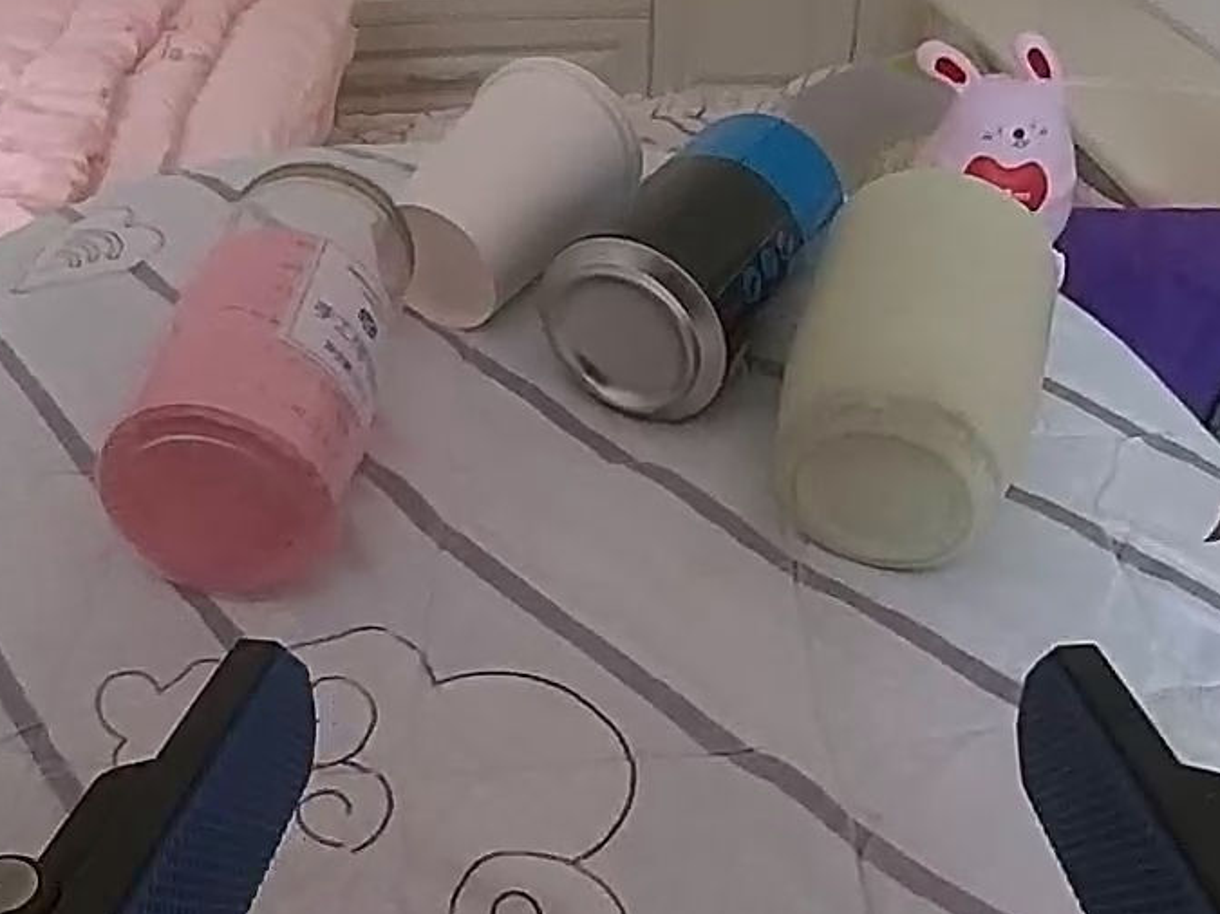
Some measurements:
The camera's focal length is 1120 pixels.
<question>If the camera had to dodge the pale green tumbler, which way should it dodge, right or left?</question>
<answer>Left</answer>
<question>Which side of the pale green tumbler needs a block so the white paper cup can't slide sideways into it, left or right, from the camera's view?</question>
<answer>Left</answer>
